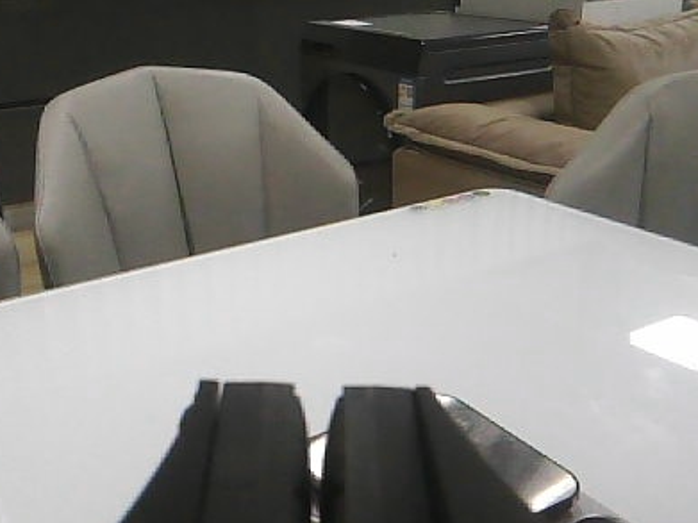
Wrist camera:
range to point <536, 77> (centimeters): 232
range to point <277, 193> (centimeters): 131
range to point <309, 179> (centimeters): 130
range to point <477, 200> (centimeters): 118
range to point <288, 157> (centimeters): 130
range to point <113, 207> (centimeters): 122
